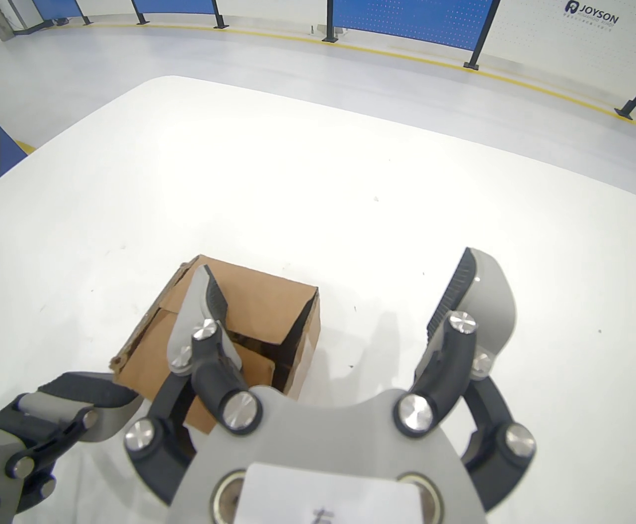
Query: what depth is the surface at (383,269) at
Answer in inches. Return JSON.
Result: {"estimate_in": 9.3}
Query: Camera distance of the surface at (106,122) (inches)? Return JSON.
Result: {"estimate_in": 14.6}
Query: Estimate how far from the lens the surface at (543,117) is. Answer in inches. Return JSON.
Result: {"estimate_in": 72.4}
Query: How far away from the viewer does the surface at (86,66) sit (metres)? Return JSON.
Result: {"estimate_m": 2.150}
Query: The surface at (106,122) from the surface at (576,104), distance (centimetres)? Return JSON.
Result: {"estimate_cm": 332.8}
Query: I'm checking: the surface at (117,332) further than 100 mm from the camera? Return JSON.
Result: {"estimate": true}
